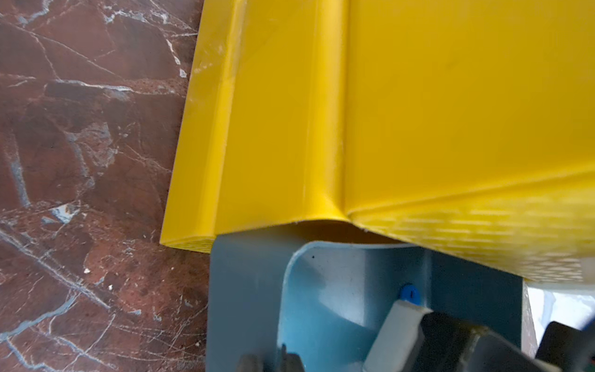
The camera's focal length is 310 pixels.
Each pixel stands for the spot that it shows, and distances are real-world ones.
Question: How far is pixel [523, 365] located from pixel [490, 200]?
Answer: ~5.2cm.

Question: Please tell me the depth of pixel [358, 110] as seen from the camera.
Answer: ~9.3cm.

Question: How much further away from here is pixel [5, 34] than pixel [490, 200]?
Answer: ~9.7cm.

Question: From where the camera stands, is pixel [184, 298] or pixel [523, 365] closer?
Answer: Pixel [523, 365].

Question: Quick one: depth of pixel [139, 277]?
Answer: ~18.6cm.

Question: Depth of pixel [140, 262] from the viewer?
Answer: ~18.8cm.

